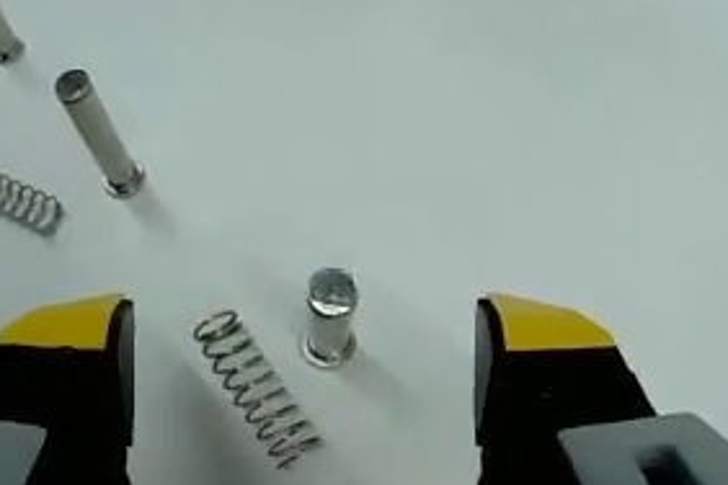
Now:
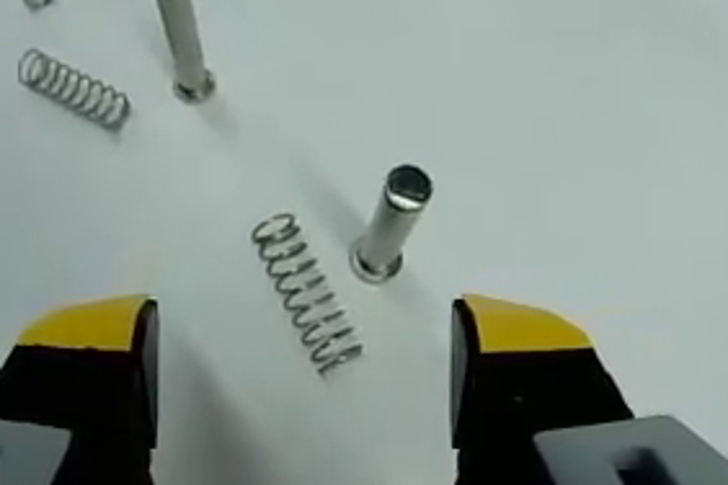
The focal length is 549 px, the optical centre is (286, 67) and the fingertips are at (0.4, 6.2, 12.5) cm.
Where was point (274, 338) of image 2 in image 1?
[229, 434]
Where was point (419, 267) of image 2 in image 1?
[371, 347]
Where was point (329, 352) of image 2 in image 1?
[286, 446]
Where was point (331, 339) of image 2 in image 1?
[287, 434]
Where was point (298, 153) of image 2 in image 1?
[235, 241]
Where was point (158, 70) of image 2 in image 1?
[87, 166]
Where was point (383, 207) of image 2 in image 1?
[311, 310]
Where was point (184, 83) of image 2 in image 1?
[113, 179]
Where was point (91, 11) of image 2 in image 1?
[18, 108]
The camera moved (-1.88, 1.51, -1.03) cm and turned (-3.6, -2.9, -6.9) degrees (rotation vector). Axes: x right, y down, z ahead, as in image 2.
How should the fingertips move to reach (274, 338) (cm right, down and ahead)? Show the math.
Match in image 1: (229, 434)
Lens distortion: too large to triangulate
Estimated depth ≈ 15.3 cm
Right of the camera ≈ -0.4 cm
Down from the camera ≈ 8.3 cm
From the fingertips = (right, down, depth) - fingertips = (-0.4, 8.3, 15.3) - (0.4, 6.2, 12.5) = (-0.8, 2.1, 2.8) cm
Between the fingers? no
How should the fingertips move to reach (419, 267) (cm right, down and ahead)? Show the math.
Match in image 1: (371, 347)
Lens distortion: too large to triangulate
Estimated depth ≈ 16.7 cm
Right of the camera ≈ 4.3 cm
Down from the camera ≈ 6.5 cm
From the fingertips = (right, down, depth) - fingertips = (4.3, 6.5, 16.7) - (0.4, 6.2, 12.5) = (3.9, 0.3, 4.2) cm
Between the fingers? no
